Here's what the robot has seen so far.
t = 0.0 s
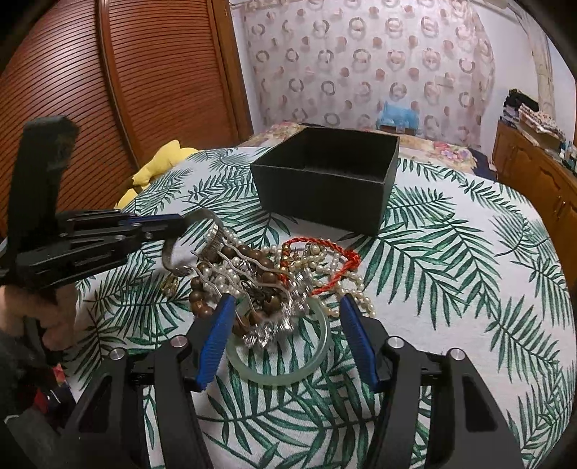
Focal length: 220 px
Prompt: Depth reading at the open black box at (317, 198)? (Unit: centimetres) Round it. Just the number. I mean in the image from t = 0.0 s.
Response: 19

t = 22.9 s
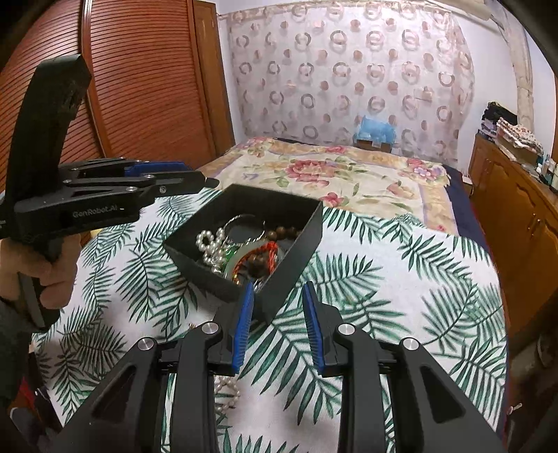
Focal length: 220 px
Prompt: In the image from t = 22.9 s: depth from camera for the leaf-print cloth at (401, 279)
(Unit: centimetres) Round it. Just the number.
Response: 20

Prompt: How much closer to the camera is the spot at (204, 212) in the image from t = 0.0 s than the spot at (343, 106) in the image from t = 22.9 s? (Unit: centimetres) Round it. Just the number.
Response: 146

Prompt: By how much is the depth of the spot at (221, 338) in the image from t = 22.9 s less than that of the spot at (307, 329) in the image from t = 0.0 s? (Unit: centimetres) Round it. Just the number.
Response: 7

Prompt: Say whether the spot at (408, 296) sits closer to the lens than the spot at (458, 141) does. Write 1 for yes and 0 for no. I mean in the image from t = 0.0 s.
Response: 1

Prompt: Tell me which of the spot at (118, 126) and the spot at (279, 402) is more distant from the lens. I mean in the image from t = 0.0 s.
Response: spot at (118, 126)

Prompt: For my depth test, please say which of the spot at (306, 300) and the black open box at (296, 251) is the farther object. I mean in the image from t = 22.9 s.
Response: black open box at (296, 251)

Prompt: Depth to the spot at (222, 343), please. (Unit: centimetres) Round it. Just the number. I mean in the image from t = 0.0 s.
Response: 9

